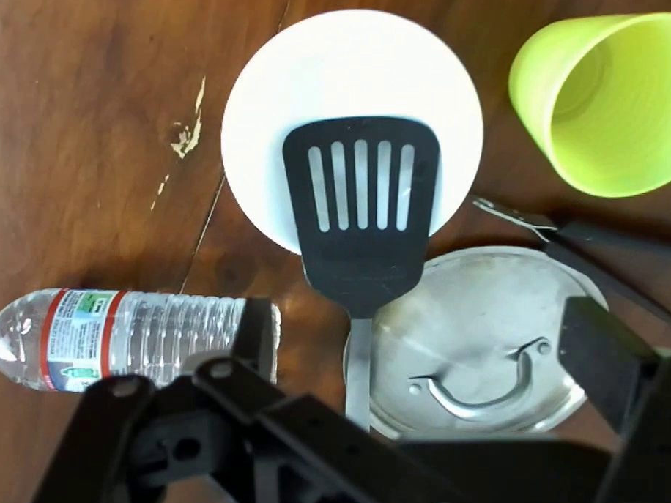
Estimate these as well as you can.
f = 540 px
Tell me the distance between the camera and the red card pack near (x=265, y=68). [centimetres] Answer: I don't see the red card pack anywhere in the frame.
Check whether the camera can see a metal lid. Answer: yes
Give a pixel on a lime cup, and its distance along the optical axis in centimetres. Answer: (x=628, y=105), 27.1 centimeters
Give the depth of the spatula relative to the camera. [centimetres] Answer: approximately 29.7 centimeters
